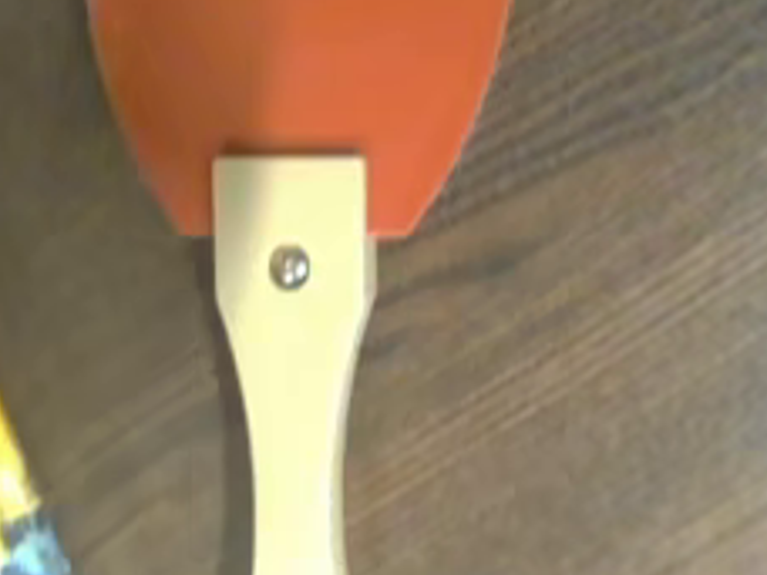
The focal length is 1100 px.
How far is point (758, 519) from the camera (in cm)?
23.4
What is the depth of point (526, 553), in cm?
24.6
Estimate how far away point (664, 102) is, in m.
0.236
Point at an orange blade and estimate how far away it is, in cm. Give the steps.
Pixel: (297, 28)
Edges: (108, 87), (491, 67)
Apparent span = √((491 − 108)² + (87 − 67)²) = 384 px
Real span ≈ 8.7 cm
Depth = focal length × real span / apparent span = 1100 × 8.7 / 384 = 24.9 cm
